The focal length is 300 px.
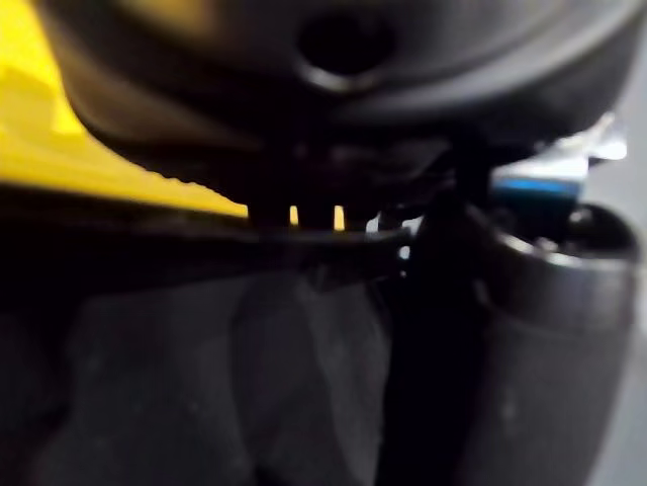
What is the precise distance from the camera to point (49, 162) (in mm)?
116

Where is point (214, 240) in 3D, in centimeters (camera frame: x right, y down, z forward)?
(-4.7, -0.7, 11.7)

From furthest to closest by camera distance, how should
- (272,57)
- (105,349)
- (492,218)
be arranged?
(105,349) > (492,218) > (272,57)

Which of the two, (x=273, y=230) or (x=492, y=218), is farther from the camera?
(x=273, y=230)

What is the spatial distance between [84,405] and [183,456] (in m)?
0.033

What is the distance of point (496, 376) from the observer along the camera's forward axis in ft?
0.233

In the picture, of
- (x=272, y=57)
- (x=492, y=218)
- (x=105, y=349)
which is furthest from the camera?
(x=105, y=349)

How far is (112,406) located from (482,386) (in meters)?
0.104

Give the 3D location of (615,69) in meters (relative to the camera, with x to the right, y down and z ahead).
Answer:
(0.038, -0.026, 0.040)

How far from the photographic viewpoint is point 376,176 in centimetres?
7.8

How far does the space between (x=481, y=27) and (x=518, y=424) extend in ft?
0.264

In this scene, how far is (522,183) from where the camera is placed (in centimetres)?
5.5

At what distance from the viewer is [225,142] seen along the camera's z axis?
69mm

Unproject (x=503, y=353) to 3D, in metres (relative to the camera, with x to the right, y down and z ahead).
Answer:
(0.038, 0.021, 0.068)

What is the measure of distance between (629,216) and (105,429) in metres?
0.585

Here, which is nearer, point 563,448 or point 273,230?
point 563,448

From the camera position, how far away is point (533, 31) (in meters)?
0.036

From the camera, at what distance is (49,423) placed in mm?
77

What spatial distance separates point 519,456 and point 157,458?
101mm

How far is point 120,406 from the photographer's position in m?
0.089

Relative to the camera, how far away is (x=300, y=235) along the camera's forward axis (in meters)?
0.117

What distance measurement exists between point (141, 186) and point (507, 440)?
14.3cm

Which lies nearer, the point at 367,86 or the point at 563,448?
the point at 367,86
